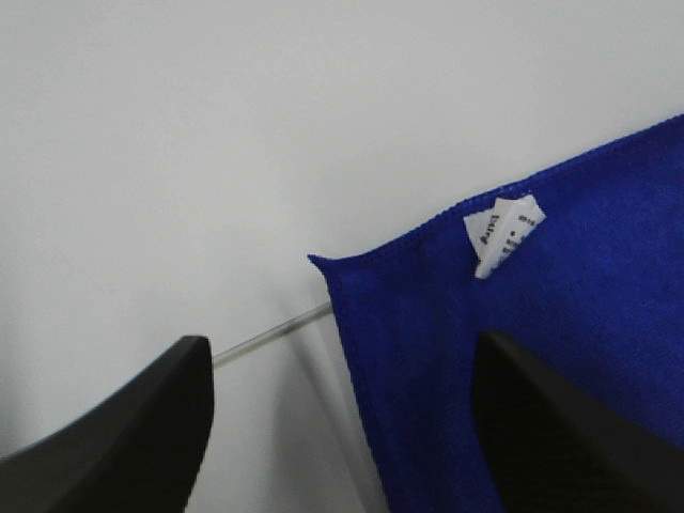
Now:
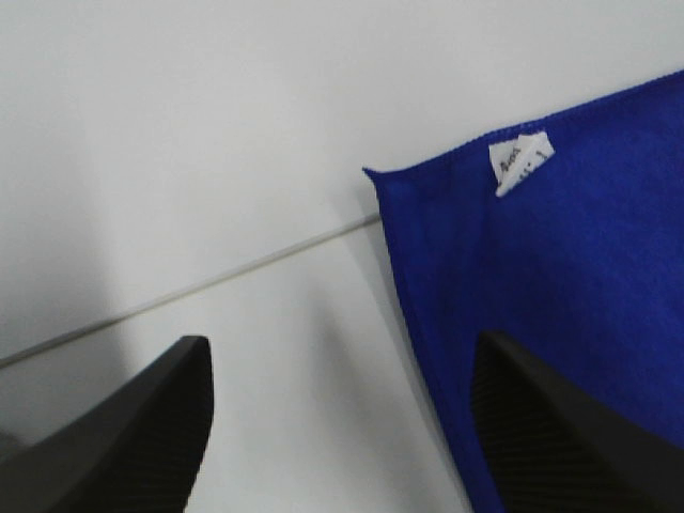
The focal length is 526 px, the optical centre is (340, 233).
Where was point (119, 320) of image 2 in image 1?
hidden
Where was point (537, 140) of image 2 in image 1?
[521, 204]
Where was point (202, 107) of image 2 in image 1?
[132, 201]
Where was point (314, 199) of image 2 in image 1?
[258, 299]
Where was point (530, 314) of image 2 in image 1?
hidden
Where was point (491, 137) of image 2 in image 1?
[464, 206]
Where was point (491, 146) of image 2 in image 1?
[466, 218]
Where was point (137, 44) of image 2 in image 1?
[68, 140]
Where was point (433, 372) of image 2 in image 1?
out of view
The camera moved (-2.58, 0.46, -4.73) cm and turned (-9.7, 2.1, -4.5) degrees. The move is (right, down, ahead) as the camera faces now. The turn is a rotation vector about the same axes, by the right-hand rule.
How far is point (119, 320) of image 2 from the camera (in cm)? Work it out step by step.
In image 1: hidden, so can't triangulate
Estimated depth ~ 23.7 cm
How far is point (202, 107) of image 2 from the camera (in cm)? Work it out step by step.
In image 1: (132, 201)
Lens distortion: small
With the camera's turn undone = (132, 201) rotated by (9.7, -2.1, 4.5) degrees = (110, 91)
Parallax in x = 110 - 202 = -92 px
Pixels from centre = 110 - 340 = -230 px
Depth = (focal length * move right - pixels from centre * move ahead) / parallax = (526 * (-2.58) - (-230) * (-4.73)) / (-92) = (-1357.08 - 1087.9) / (-92) = -2444.98 / (-92) = 26.6 cm
